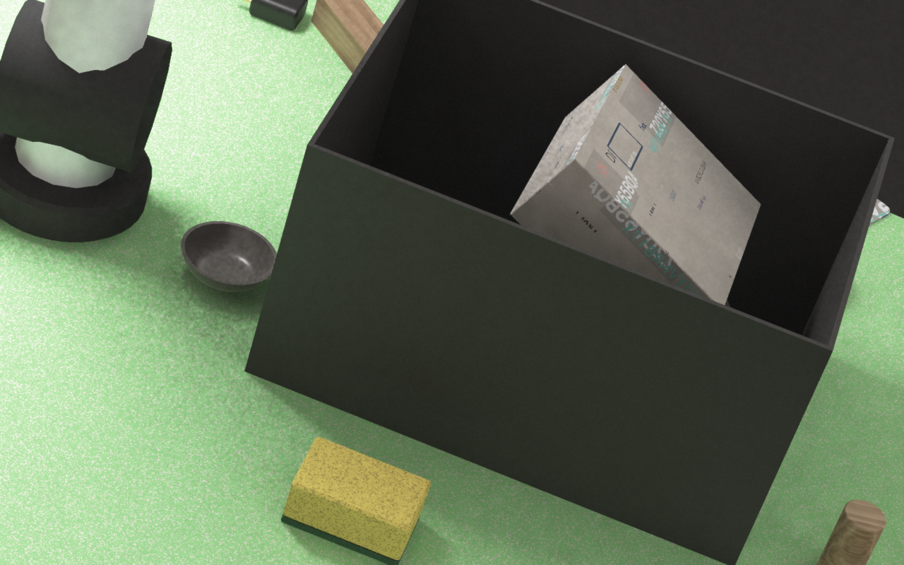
Please give distance of the sponge located at (x=355, y=501) from the bowl located at (x=227, y=256).
approximately 1ft

What's the camera's distance to the box located at (x=640, y=191)?
approximately 6ft

Where along the depth axis is the sponge located at (x=355, y=501), counting from the camera?
approximately 6ft

How far from the camera would you say the bowl located at (x=227, y=256) is?
approximately 7ft

Pixel (x=118, y=320) — depth?
approximately 7ft

Give me the range from the camera to pixel (x=57, y=337).
approximately 7ft

